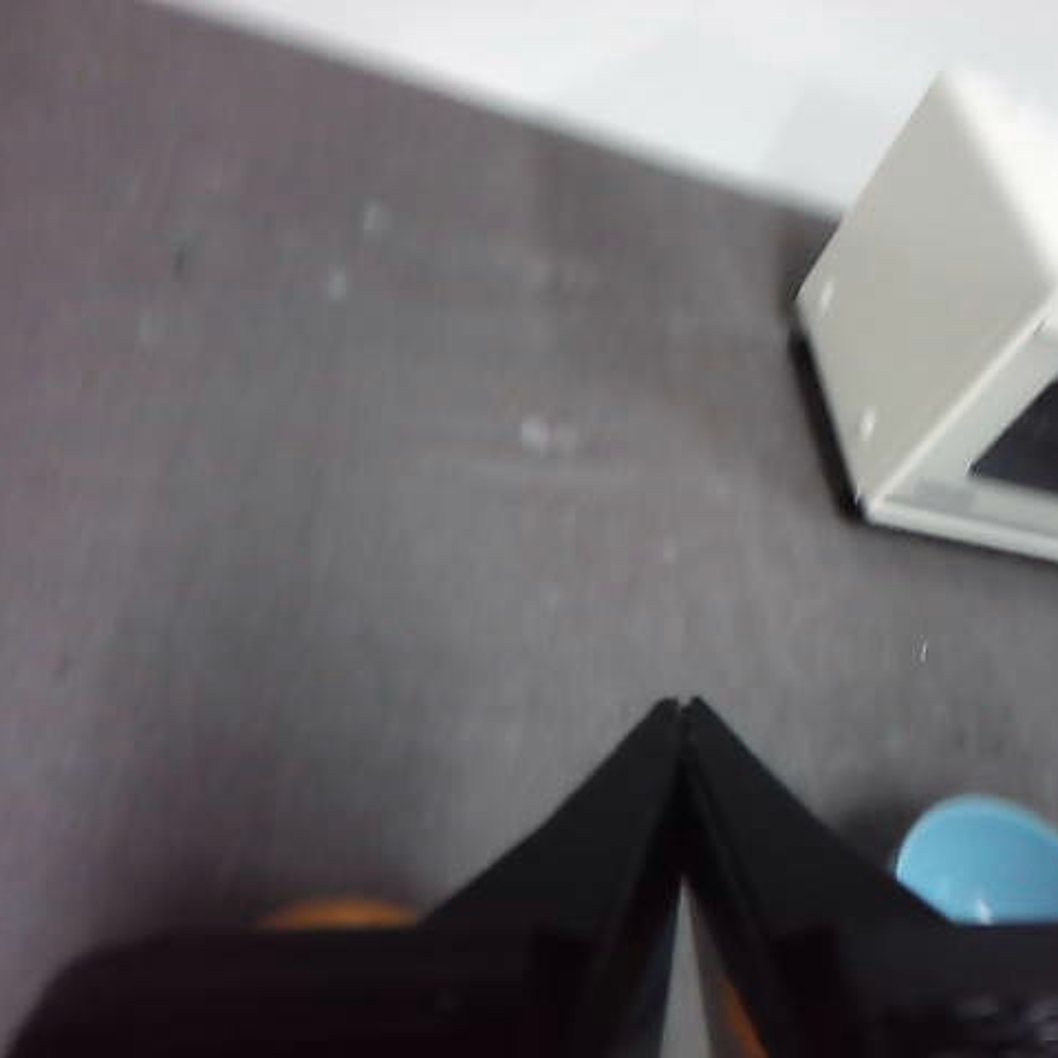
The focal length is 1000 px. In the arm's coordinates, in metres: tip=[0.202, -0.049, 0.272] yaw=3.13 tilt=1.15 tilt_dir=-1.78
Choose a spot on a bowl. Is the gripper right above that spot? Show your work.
Bowl: at (1006, 867)
Going straight down, the gripper lands: below the image
Error right in the image ≈ 0.257 m
Error up in the image ≈ 0.130 m
Image right, in the arm's axes = (cos(yaw), sin(yaw)) = (cos(3.13), sin(3.13)) = (-1.000, 0.012)
Image up, in the arm's axes = (-sin(yaw), cos(yaw)) = (-0.012, -1.000)
Move = error right * image right + error up * image up = 0.257 * (-1.000, 0.012) + 0.130 * (-0.012, -1.000) = (-0.259, -0.127) m
Target = tip + move = (0.202, -0.049) + (-0.259, -0.127) = (-0.057, -0.176) m
Length of the move = sqrt((-0.259)^2 + (-0.127)^2) = 0.288 m
Lined up (within 0.02 m)? 0.288 >= 0.02, so no
